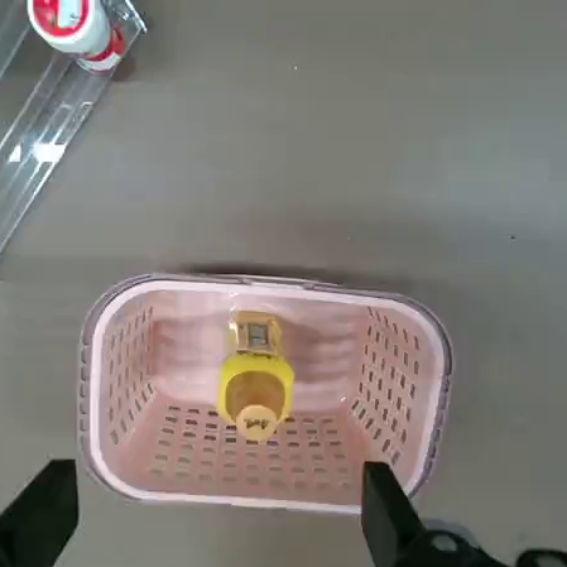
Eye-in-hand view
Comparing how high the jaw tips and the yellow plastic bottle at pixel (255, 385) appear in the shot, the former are lower.
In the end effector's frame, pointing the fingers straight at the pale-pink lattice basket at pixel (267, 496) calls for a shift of 20 millimetres to the right and 148 millimetres down.
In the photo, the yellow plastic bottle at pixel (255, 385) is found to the right of the gripper.
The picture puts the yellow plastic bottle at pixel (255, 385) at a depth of 375 millimetres.
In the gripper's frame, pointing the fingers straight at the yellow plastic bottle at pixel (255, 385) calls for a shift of 10 millimetres to the right and 35 millimetres down.
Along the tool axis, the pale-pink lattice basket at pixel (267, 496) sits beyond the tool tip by 260 millimetres.
